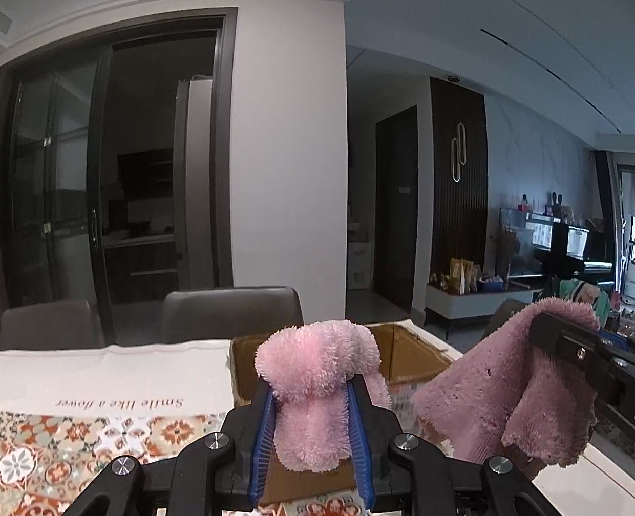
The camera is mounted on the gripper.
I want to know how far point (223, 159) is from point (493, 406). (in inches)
Best guess: 59.1 in.
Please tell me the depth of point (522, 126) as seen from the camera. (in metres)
That's 2.769 m.
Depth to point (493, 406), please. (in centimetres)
Approximately 14.6 cm.
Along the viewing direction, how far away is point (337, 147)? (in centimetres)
Its depth is about 155.1 cm.
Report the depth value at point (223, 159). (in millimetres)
1424 mm, roughly.
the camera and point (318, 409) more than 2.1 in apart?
Yes
